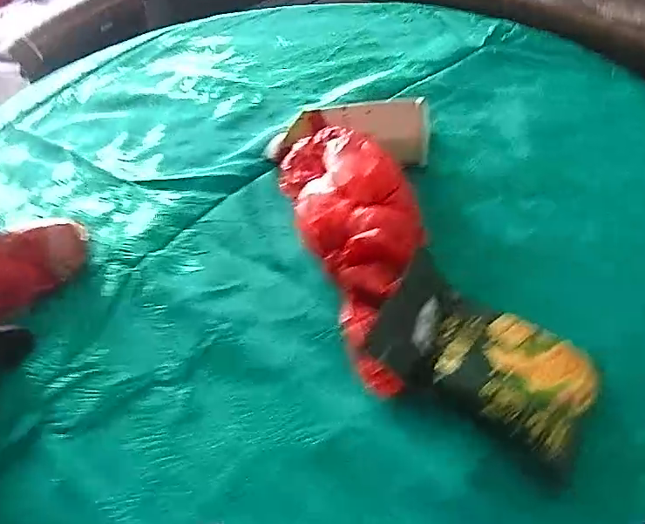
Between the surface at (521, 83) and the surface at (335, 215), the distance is 21 cm.
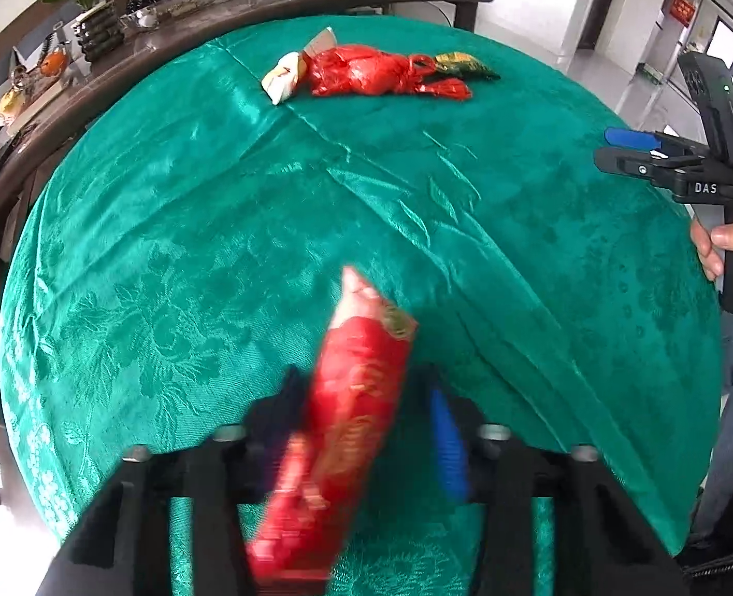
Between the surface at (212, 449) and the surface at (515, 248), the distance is 16 cm.
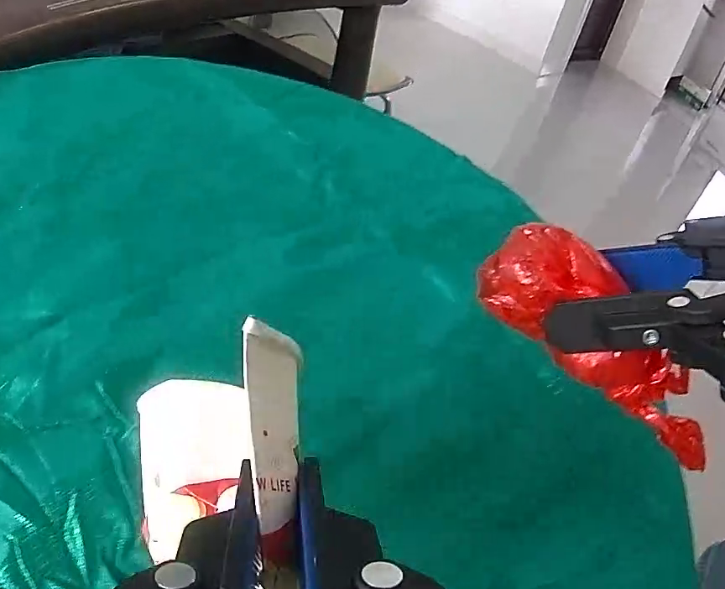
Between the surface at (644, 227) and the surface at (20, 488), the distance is 170 cm.
